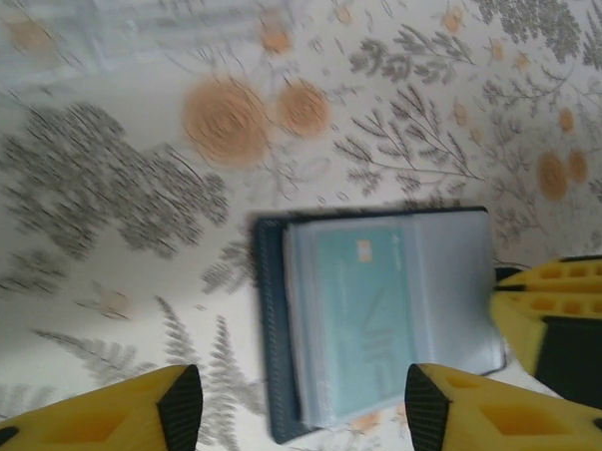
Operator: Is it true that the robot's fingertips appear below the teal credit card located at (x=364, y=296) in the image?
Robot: yes
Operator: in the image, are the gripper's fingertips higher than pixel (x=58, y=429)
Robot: yes
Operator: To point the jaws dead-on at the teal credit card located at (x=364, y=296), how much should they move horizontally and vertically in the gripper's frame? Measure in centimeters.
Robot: right by 3.2 cm; down by 3.8 cm
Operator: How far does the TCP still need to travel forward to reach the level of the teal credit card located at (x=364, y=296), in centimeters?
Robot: 9.2 cm
